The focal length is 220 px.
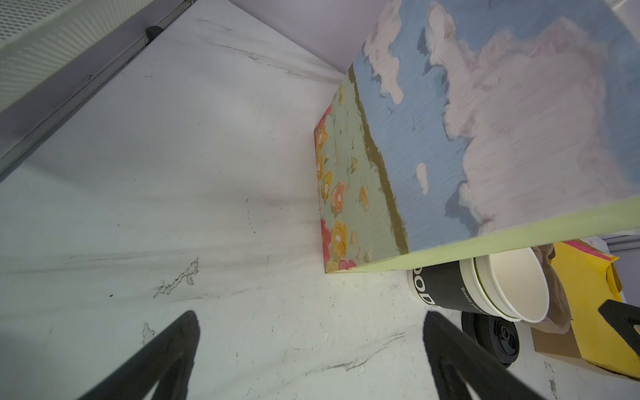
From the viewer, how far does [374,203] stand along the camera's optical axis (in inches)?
7.95

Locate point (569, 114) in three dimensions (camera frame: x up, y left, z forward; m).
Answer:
(0.030, -0.101, 0.089)

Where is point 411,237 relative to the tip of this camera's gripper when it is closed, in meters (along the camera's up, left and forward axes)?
(0.024, -0.069, 0.065)

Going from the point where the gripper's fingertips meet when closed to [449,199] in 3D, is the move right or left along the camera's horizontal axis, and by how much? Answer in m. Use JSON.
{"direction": "right", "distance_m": 0.081}

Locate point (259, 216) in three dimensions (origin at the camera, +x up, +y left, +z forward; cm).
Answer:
(-2.3, 6.9, 28.3)

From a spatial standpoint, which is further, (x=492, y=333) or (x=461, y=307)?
(x=492, y=333)

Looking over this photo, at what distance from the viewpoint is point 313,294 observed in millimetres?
274

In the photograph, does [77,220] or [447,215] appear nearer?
[447,215]

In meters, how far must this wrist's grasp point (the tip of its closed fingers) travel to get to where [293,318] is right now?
0.181

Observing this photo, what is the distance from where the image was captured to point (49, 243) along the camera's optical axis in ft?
0.667

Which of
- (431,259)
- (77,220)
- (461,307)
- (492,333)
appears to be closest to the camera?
(431,259)

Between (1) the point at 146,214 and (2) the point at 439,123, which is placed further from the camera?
(1) the point at 146,214

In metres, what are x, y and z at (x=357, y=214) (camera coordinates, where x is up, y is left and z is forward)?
(-0.017, -0.044, 0.226)

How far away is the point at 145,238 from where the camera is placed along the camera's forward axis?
0.759ft

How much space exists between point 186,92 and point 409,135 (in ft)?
0.968

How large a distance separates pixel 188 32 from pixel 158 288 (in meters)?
0.343

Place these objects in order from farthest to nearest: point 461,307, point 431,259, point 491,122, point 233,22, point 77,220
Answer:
point 233,22 > point 461,307 > point 77,220 > point 431,259 > point 491,122

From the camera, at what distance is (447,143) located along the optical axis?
138mm

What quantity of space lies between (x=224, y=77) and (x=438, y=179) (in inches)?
12.95

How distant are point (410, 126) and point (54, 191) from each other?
331 millimetres

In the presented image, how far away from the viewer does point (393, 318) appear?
301 millimetres

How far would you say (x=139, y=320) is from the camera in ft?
0.680

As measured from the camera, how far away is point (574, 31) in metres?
0.090

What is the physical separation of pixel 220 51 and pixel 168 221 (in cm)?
26.1

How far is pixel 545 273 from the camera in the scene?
0.372 metres

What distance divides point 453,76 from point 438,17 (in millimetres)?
50

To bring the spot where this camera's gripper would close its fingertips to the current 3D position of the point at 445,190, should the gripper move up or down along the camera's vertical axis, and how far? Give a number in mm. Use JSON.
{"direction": "up", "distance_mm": 55}
